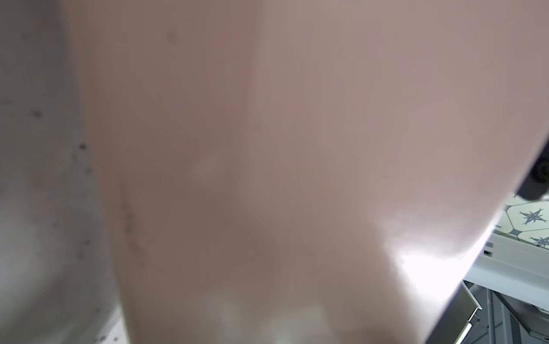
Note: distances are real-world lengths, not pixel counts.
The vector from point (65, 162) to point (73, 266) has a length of three centimetres.
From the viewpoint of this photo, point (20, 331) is seven centimetres away.
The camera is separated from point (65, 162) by six centimetres.
